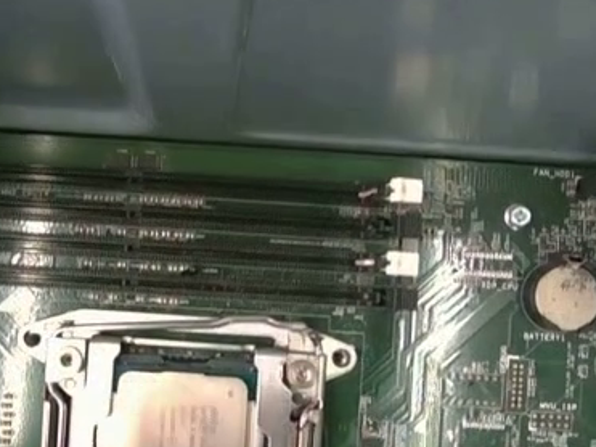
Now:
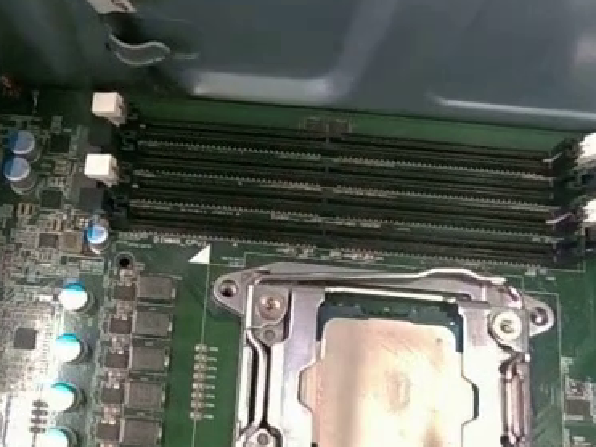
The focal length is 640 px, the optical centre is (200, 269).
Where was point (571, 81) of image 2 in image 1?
[375, 123]
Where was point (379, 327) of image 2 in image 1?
[174, 379]
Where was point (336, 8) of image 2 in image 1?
[92, 75]
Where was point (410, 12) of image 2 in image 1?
[167, 82]
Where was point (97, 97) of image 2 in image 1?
out of view
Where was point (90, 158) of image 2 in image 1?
out of view
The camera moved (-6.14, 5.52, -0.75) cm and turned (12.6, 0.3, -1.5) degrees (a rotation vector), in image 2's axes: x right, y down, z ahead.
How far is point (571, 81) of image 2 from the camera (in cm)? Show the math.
Same point in image 1: (375, 123)
Lens distortion: small
With the camera's turn undone = (375, 123) rotated by (-12.6, -0.3, 1.5) degrees = (369, 271)
Shift in x = 369 - 571 = -202 px
Pixels from centre = 369 - 200 = 169 px
Depth = (focal length · move right - pixels from centre · move ahead) / shift = (640 · (-6.14) - 169 · (-0.75)) / (-202) = (-3929.6 - (-126.75)) / (-202) = -3802.85 / (-202) = 18.8 cm
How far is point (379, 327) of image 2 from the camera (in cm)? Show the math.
Same point in image 1: (174, 379)
Lens distortion: small
With the camera's turn undone = (174, 379) rotated by (-12.6, -0.3, 1.5) degrees = (164, 531)
Shift in x = 164 - 379 = -215 px
Pixels from centre = 164 - 200 = -36 px
Depth = (focal length · move right - pixels from centre · move ahead) / shift = (640 · (-6.14) - (-36) · (-0.75)) / (-215) = (-3929.6 - 27) / (-215) = -3956.6 / (-215) = 18.4 cm
